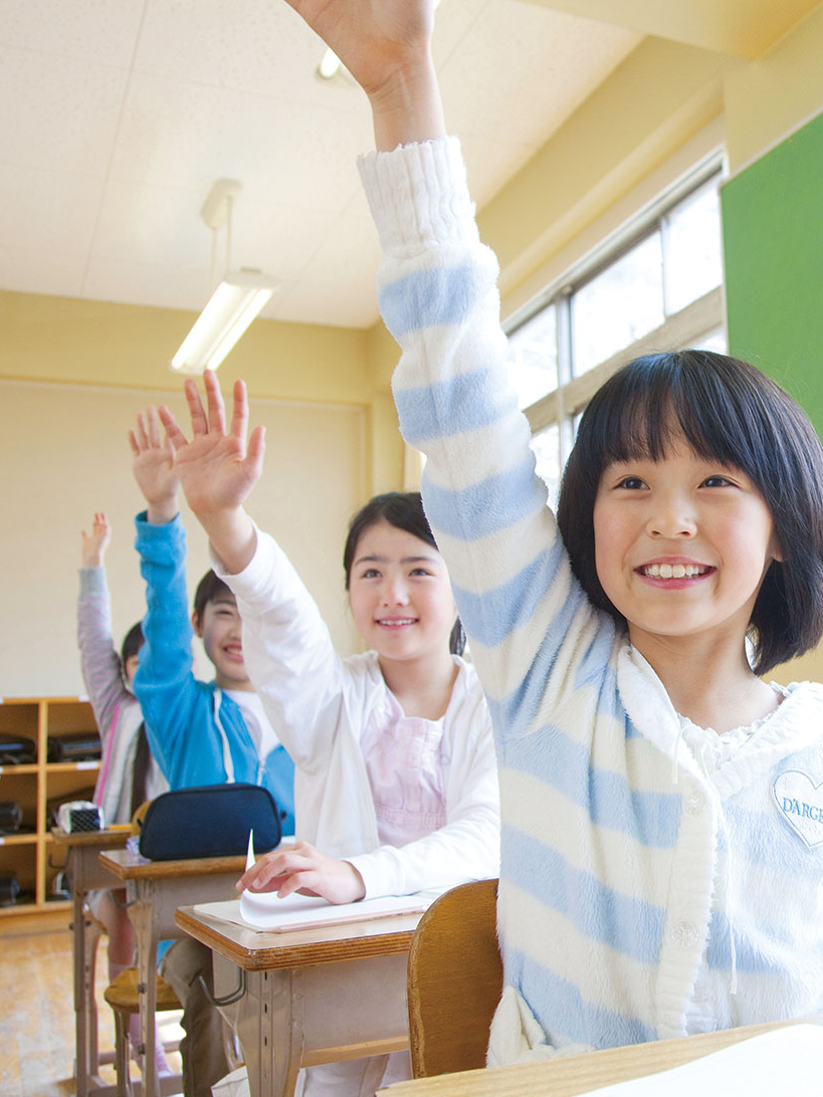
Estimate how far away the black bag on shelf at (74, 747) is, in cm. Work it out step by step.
Edges: (47, 749), (101, 746)
True size ~ 29.7 cm
Size in the image = sqrt((101 - 47)**2 + (749 - 746)**2) = 54 px
Focal length ~ 1050 px
Depth = focal length * true size / size in the image = 1050 * 29.7 / 54 = 577.5 cm
